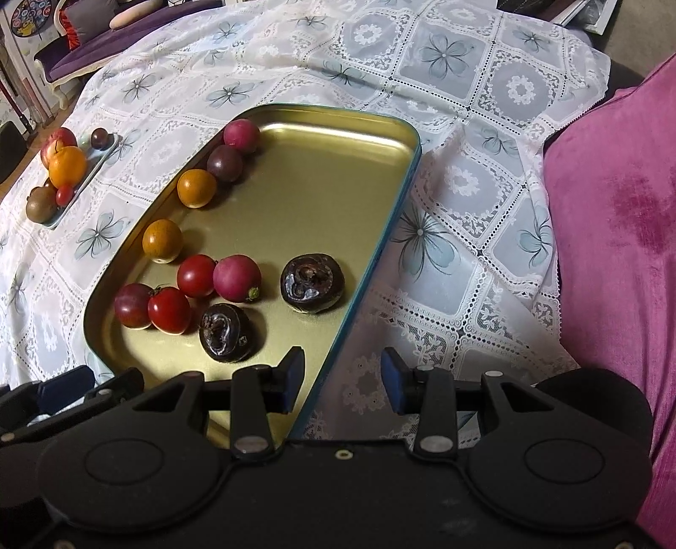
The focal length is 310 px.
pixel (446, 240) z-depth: 24.2 cm
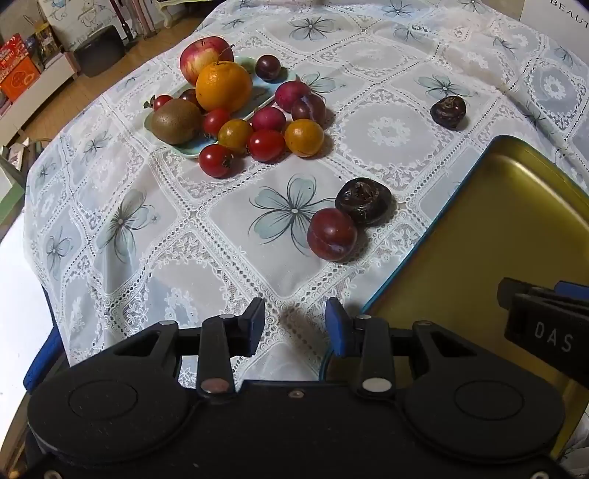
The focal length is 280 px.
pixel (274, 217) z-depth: 21.6 cm
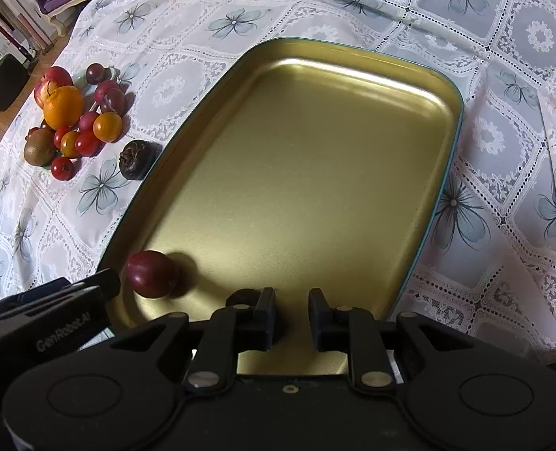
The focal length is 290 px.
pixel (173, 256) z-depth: 22.9 cm
